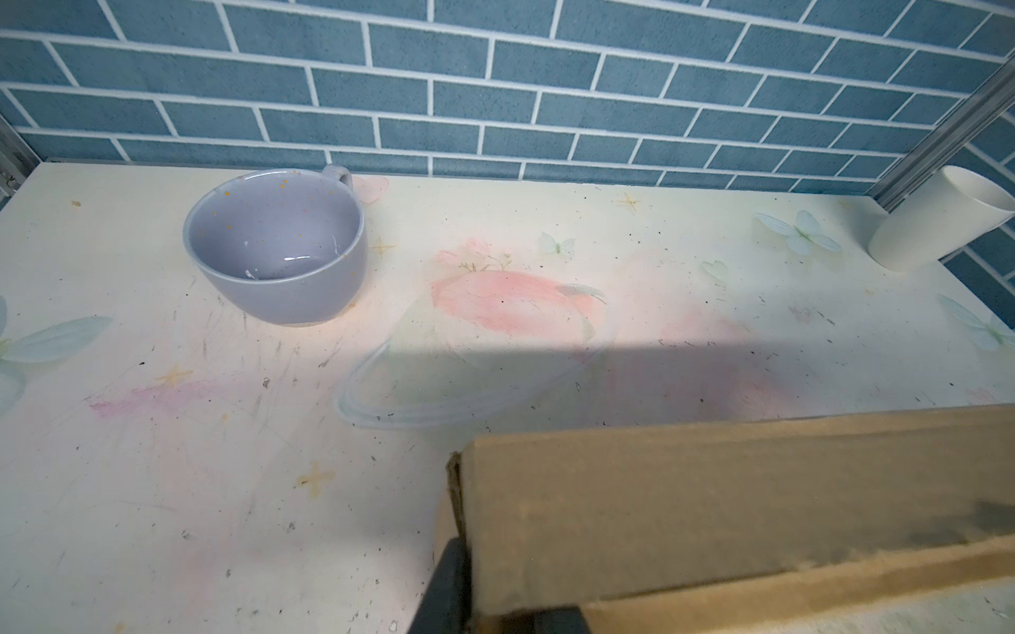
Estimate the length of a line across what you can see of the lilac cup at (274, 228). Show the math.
True span: about 12.9 cm
Endpoints: (270, 170), (281, 324)
Span in the image = sqrt((281 - 270)^2 + (324 - 170)^2) = 154 px
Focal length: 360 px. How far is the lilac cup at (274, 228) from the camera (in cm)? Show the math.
Distance = focal length * true span / span in the image = 360 * 12.9 / 154 = 30.2 cm
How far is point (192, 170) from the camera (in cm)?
37.9
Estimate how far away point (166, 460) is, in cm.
23.3
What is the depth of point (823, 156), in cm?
55.3
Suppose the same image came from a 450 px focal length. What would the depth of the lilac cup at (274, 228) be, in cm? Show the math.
Distance = focal length * true span / span in the image = 450 * 12.9 / 154 = 37.7 cm
